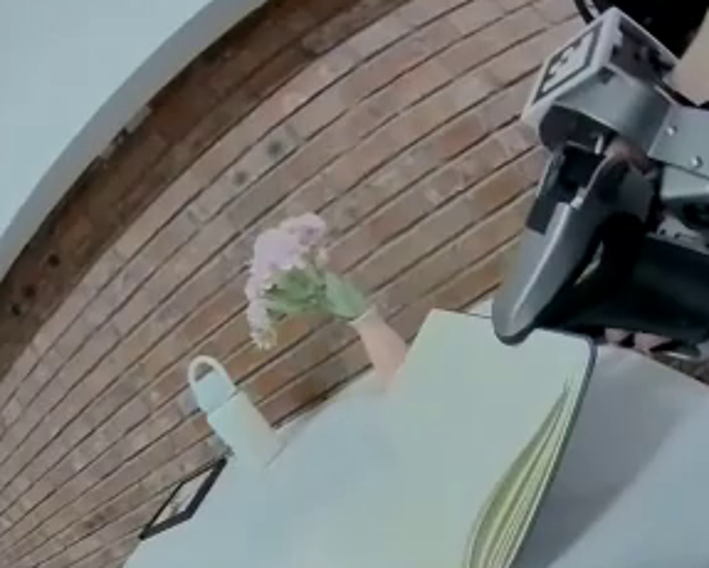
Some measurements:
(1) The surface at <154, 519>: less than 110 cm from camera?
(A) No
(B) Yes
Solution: (B) Yes
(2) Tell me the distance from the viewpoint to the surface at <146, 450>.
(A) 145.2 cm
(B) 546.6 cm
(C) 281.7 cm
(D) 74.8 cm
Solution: (D) 74.8 cm
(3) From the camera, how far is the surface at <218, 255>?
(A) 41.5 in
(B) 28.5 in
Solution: (B) 28.5 in
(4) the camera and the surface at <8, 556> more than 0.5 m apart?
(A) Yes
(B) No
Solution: (A) Yes
